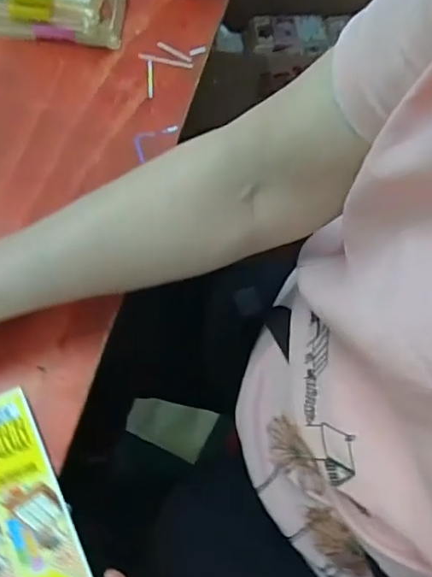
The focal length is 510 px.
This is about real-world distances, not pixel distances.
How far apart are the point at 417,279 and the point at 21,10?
433 millimetres

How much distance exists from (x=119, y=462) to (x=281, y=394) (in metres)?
0.586

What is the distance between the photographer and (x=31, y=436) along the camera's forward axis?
326 millimetres

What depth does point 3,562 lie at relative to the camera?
0.287 m

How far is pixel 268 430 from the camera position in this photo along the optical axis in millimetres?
399

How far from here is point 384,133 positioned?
265mm

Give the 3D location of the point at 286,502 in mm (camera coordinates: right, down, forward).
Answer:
(54, 168, 390)

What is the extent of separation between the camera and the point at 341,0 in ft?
3.534

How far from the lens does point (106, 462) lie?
87.4 cm

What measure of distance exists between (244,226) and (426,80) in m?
0.140

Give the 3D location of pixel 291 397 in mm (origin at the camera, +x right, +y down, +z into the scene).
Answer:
(55, 85, 391)

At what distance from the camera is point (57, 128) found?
48.3 centimetres

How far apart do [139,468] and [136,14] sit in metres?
0.687

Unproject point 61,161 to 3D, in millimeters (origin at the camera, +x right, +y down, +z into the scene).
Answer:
(-141, -109, 470)

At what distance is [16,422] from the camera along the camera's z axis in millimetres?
327

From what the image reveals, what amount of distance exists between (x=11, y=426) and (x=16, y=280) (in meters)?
0.099

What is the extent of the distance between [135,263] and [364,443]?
7.25 inches

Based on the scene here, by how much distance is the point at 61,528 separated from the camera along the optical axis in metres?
0.305
